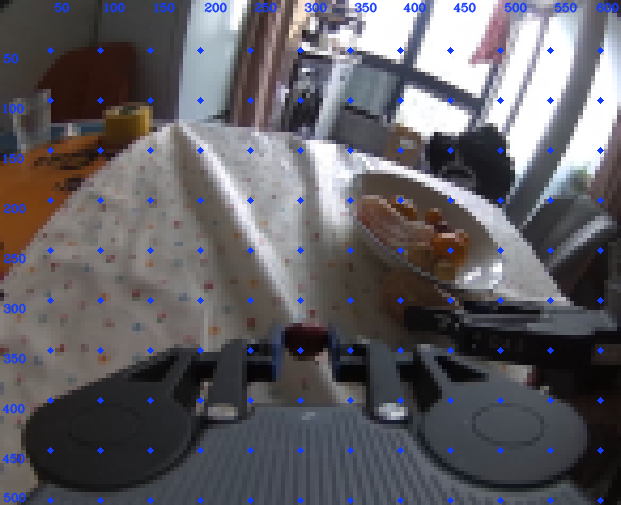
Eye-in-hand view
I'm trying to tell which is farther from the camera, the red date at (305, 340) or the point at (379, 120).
the point at (379, 120)
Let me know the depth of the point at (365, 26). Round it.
210cm
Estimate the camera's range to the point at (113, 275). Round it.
19cm
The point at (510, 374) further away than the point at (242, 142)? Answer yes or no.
no
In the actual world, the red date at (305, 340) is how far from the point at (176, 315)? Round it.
11cm
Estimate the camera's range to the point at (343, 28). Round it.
209cm
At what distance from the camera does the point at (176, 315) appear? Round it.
19cm
